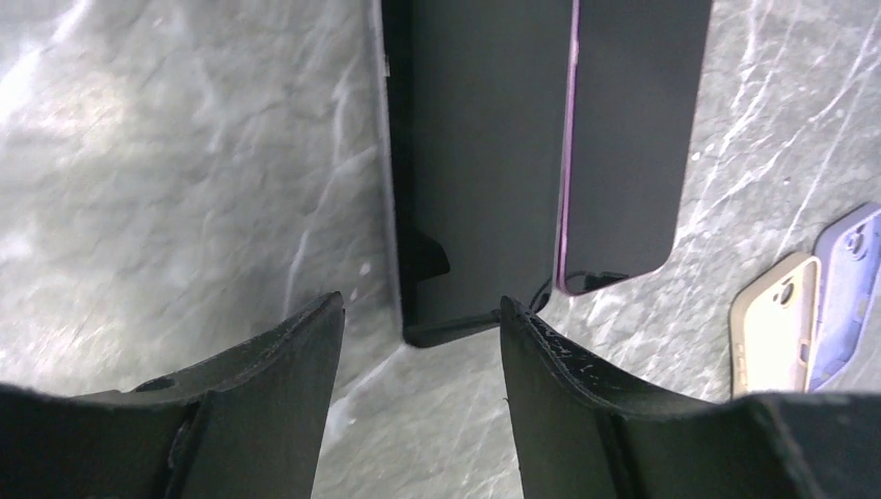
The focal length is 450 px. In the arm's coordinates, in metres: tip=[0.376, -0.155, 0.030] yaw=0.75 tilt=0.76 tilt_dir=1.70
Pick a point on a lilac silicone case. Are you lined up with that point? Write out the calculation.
Lilac silicone case: at (849, 243)
Spot straight below the gripper: (406, 293)
Gap right in the picture ≈ 0.355 m
Gap up in the picture ≈ -0.025 m, after correcting for the viewing angle (in raw pixels, the point is above the landing spot)
Picture right, in the arm's axes = (cos(yaw), sin(yaw)) = (cos(0.75), sin(0.75)) = (0.732, 0.682)
Picture up, in the arm's axes = (-sin(yaw), cos(yaw)) = (-0.682, 0.732)
Move = gap right × picture right + gap up × picture up = 0.355 × (0.732, 0.682) + (-0.025) × (-0.682, 0.732) = (0.277, 0.224) m
Target = tip + move = (0.376, -0.155) + (0.277, 0.224) = (0.653, 0.069) m
Distance to move = √(0.277² + 0.224²) = 0.356 m
Lined up (within 0.02 m)? 0.356 ≥ 0.02, so no
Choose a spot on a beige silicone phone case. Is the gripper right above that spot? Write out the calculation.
Beige silicone phone case: at (775, 306)
Spot straight below the gripper: (406, 293)
Gap right in the picture ≈ 0.272 m
Gap up in the picture ≈ -0.059 m
Picture right, in the arm's axes = (cos(yaw), sin(yaw)) = (cos(0.75), sin(0.75)) = (0.732, 0.682)
Picture up, in the arm's axes = (-sin(yaw), cos(yaw)) = (-0.682, 0.732)
Move = gap right × picture right + gap up × picture up = 0.272 × (0.732, 0.682) + (-0.059) × (-0.682, 0.732) = (0.239, 0.142) m
Target = tip + move = (0.376, -0.155) + (0.239, 0.142) = (0.615, -0.013) m
Distance to move = √(0.239² + 0.142²) = 0.278 m
Lined up (within 0.02 m)? 0.278 ≥ 0.02, so no
